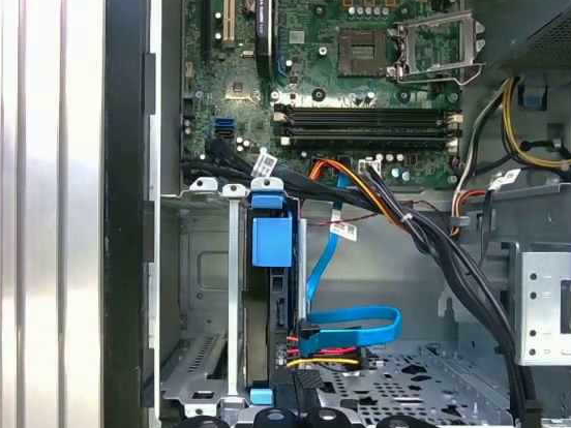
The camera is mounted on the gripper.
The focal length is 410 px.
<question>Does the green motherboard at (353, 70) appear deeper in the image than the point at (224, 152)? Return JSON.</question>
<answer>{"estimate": true}</answer>
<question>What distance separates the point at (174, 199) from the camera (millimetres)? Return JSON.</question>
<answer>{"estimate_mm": 239}</answer>
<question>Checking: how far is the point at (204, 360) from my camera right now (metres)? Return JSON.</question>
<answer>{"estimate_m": 0.285}</answer>
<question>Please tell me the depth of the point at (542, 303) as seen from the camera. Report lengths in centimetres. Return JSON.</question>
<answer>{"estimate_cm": 22.0}</answer>
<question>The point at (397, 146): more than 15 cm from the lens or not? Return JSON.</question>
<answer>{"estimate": true}</answer>
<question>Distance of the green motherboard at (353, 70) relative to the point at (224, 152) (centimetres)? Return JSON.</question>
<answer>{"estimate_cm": 14.4}</answer>
